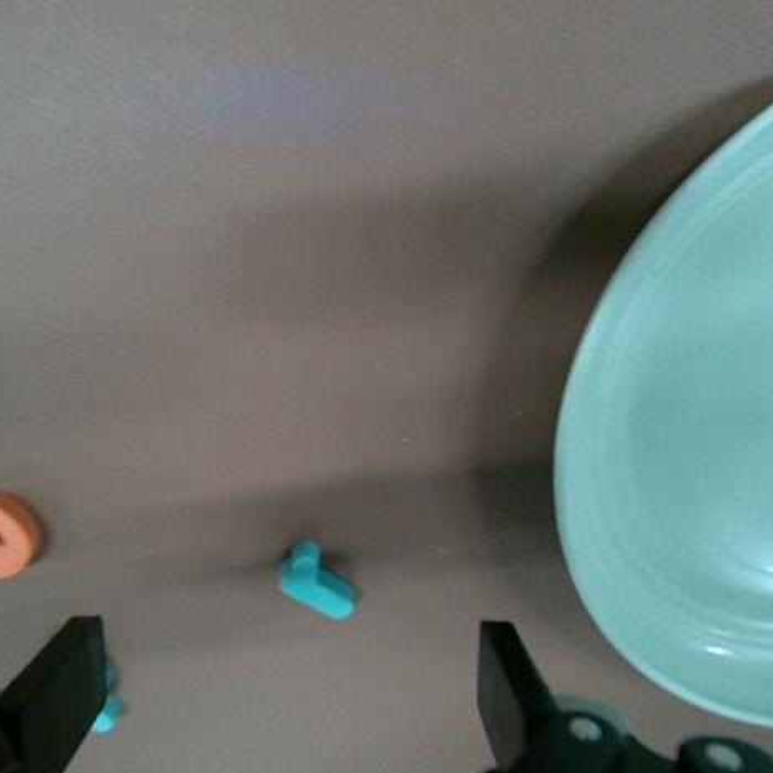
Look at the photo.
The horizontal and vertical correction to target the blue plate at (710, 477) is 5 inches right and 1 inch up.
